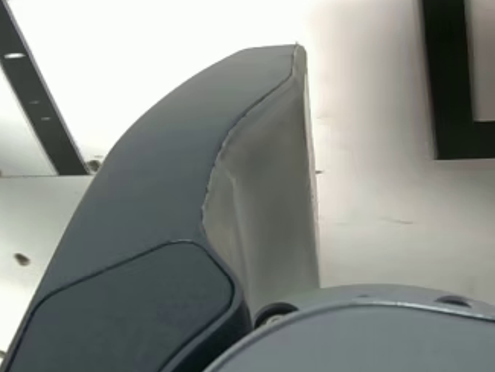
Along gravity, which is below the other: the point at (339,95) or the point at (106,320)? The point at (339,95)
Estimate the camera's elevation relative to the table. 0.203 meters
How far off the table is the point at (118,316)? 0.165 meters
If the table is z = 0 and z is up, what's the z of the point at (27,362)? 0.172 meters
